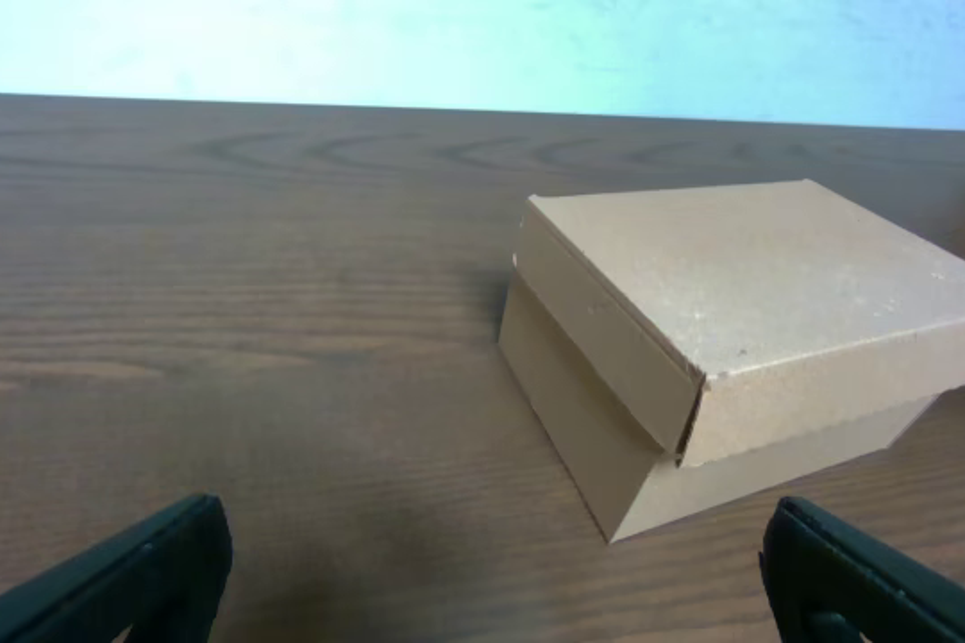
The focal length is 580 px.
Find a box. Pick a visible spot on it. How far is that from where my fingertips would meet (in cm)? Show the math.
Where the fingertips would meet: at (486, 528), depth: about 9.5 cm
Box: at (740, 331), depth: about 20.6 cm
Ahead = object depth - fingertip depth = 20.6 - 9.5 = 11.1 cm
Right of the fingertips: about 8.9 cm
Down from the fingertips: about -3.1 cm
Total distance = sqrt(ahead^2 + right^2 + down^2) = sqrt(11.1^2 + 8.9^2 + (-3.1)^2) = 14.6 cm
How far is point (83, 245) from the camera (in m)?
0.356
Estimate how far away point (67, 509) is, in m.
0.233
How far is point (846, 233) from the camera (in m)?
0.287
